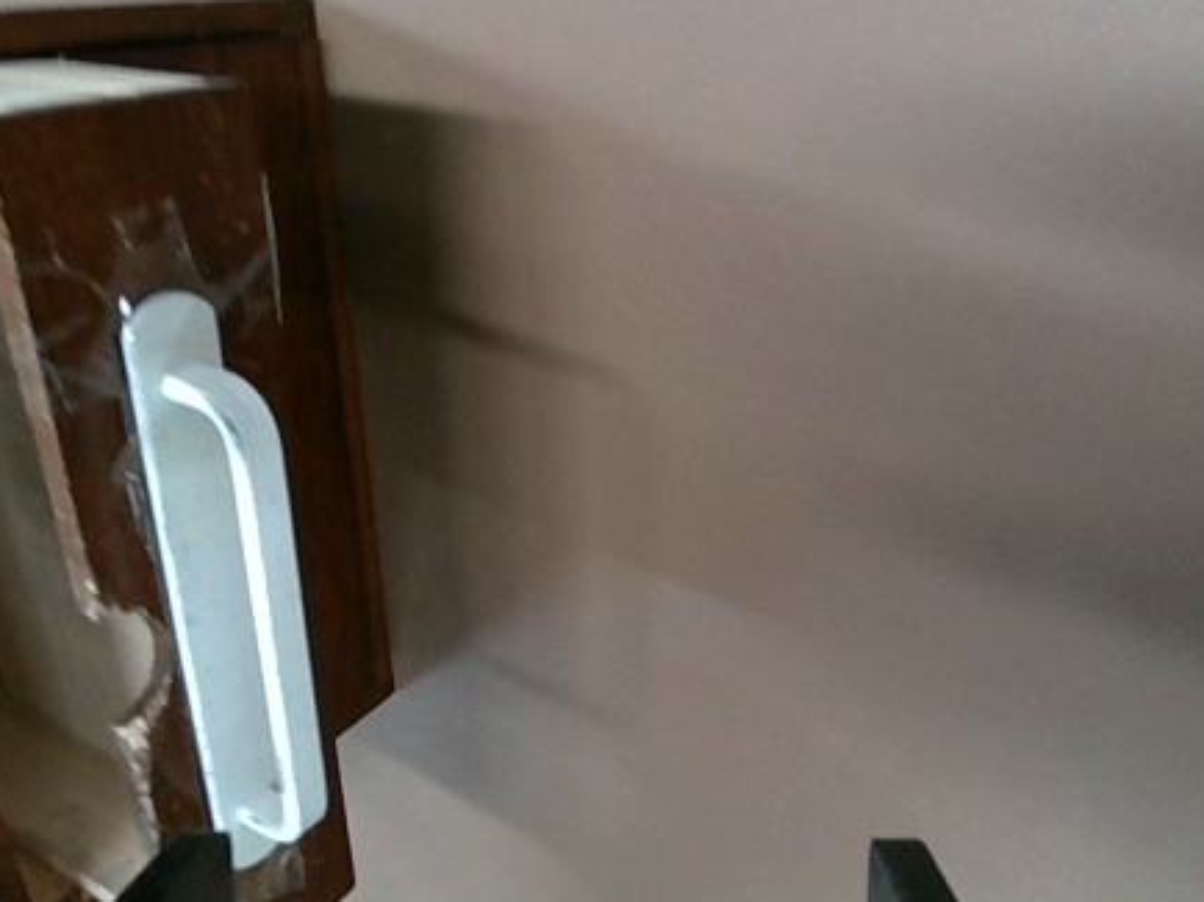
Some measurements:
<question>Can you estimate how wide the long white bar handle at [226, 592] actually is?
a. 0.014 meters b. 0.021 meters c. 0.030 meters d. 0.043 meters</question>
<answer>d</answer>
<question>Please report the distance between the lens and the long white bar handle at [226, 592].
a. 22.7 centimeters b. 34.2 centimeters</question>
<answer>b</answer>
